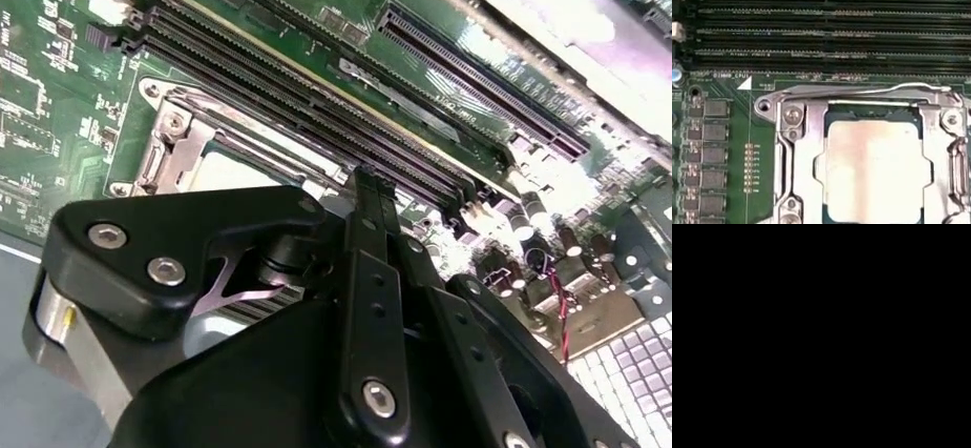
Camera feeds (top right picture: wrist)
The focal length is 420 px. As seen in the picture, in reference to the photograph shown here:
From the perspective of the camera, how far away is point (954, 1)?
0.205m

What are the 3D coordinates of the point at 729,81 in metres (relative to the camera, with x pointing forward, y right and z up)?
(0.190, -0.042, 0.014)

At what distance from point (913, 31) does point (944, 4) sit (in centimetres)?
1.9

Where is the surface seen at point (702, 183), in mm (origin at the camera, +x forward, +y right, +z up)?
(177, -51, -30)

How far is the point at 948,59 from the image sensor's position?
201 millimetres

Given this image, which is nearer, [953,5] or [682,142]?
[682,142]

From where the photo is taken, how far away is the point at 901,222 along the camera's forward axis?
181mm

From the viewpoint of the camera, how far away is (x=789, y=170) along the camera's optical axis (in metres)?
0.182

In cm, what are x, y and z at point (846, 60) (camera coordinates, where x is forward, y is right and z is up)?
(19.5, 1.1, 2.3)

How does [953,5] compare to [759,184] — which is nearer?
[759,184]

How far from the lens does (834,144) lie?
0.183 metres

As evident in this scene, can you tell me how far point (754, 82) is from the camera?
7.54 inches

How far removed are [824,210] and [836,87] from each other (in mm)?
55

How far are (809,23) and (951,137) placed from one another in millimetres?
80

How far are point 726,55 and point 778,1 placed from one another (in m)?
0.035

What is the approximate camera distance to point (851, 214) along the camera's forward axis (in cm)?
17.9

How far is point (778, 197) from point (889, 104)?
6.3 cm

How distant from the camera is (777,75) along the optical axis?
193mm

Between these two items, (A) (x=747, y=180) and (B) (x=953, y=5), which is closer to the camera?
(A) (x=747, y=180)

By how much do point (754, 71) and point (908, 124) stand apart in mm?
72

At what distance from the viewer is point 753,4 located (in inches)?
7.62
